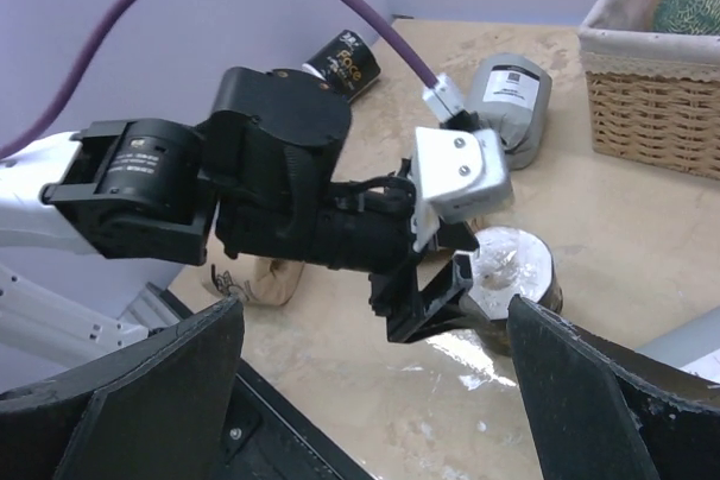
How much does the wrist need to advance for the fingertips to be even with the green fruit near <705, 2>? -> 33.2 centimeters along the approach axis.
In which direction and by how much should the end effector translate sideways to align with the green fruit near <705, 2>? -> Close to 28.0 centimeters right.
